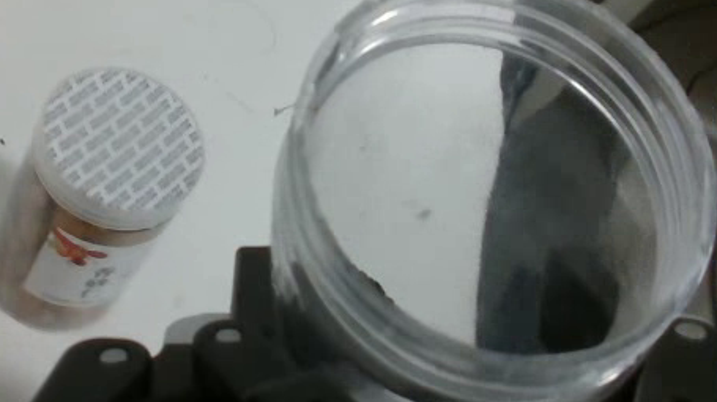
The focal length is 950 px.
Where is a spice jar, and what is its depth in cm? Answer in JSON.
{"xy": [117, 156], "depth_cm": 35.5}
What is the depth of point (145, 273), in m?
0.470
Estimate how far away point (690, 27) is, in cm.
130.7
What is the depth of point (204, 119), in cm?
53.3
